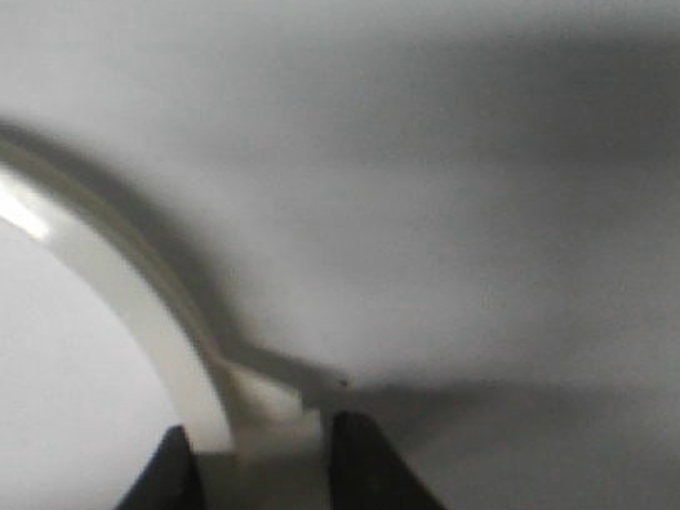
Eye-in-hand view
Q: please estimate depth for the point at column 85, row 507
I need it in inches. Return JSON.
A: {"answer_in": 5.2}
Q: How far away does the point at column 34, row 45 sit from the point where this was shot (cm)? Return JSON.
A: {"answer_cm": 12.2}
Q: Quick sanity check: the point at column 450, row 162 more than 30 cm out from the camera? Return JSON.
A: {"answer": false}
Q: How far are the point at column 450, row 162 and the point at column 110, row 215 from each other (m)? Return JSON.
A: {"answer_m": 0.054}
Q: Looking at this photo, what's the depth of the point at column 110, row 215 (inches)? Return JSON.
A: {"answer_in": 4.8}
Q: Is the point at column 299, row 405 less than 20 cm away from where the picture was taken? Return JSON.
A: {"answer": true}
